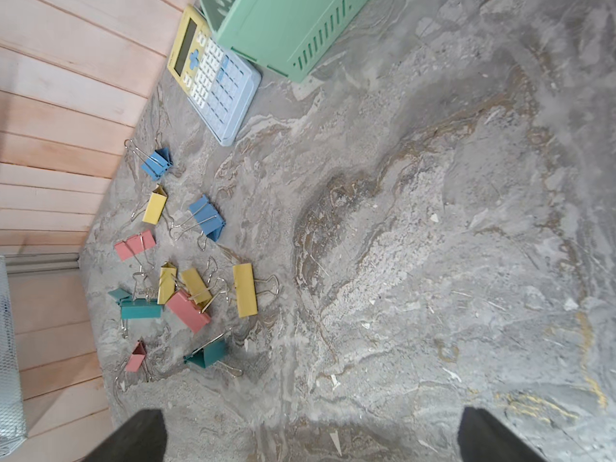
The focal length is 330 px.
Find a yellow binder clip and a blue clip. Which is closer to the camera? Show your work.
Yellow binder clip: pixel (156, 200), depth ≈ 46.4 cm
Blue clip: pixel (212, 223), depth ≈ 37.9 cm
Depths: 37.9 < 46.4
Answer: blue clip
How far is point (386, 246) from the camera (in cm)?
24.9
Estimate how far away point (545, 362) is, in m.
0.187
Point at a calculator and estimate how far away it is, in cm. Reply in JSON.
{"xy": [218, 79], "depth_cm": 35.3}
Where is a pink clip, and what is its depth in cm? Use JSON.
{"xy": [137, 243], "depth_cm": 48.0}
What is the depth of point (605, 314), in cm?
17.0
